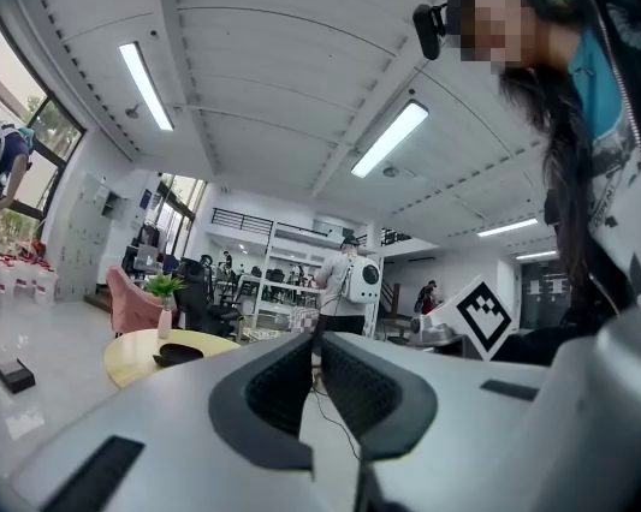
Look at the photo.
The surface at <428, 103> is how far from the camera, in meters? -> 1.30
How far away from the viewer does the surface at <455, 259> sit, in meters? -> 4.86
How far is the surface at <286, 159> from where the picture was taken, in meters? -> 2.59
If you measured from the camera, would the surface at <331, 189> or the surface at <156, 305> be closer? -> surface at <156, 305>
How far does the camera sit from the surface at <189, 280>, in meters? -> 1.34
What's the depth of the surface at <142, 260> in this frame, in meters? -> 2.89
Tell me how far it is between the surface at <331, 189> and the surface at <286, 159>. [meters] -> 1.05
